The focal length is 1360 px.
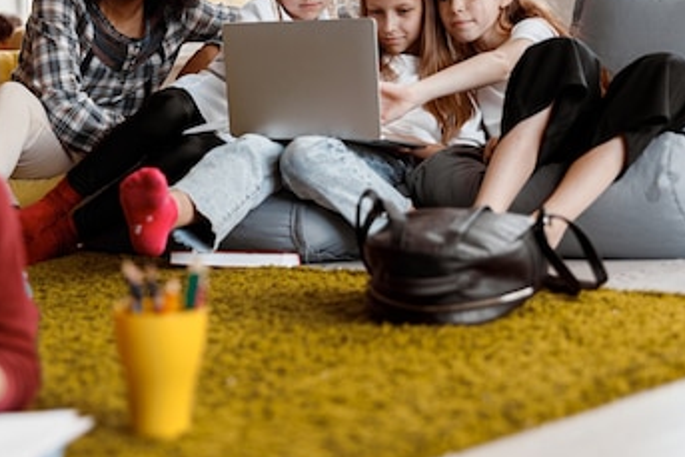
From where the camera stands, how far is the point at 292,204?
2666 millimetres

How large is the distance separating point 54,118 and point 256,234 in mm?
491

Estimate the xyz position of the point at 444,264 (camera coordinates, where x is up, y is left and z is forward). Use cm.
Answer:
(-5, -14, 184)

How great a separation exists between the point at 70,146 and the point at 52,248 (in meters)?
0.23

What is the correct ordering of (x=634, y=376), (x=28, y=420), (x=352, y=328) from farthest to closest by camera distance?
1. (x=352, y=328)
2. (x=634, y=376)
3. (x=28, y=420)

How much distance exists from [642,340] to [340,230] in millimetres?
1003

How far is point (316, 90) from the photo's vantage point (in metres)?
2.58

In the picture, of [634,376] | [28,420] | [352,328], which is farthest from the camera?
[352,328]

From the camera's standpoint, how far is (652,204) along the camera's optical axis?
255 centimetres

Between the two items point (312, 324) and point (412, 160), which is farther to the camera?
point (412, 160)

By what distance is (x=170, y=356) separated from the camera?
1260 millimetres

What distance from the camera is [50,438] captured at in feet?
3.90

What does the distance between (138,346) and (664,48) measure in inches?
74.7

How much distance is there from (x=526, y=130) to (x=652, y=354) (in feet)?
2.71

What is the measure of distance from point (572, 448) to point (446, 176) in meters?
1.32

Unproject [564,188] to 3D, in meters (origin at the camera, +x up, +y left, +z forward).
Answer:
(0.07, -0.38, 2.38)

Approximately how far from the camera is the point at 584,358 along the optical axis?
1656 millimetres

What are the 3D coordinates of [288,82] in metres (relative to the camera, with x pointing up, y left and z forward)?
(0.28, 0.10, 2.61)

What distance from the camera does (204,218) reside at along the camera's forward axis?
99.9 inches

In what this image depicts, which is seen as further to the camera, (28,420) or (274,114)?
(274,114)

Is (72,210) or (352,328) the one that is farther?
(72,210)

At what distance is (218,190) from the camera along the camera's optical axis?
254 cm

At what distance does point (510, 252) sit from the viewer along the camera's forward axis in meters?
1.89
